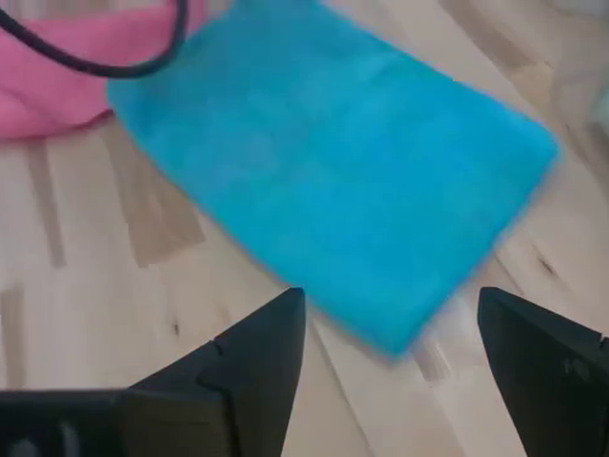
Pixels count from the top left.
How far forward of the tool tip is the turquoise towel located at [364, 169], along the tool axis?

Looks like 19 centimeters.

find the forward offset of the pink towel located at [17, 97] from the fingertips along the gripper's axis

It's 24 centimeters.

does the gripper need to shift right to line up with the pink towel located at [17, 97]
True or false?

false

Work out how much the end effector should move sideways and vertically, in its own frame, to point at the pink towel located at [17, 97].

You'd move 28 centimeters left and 4 centimeters up.

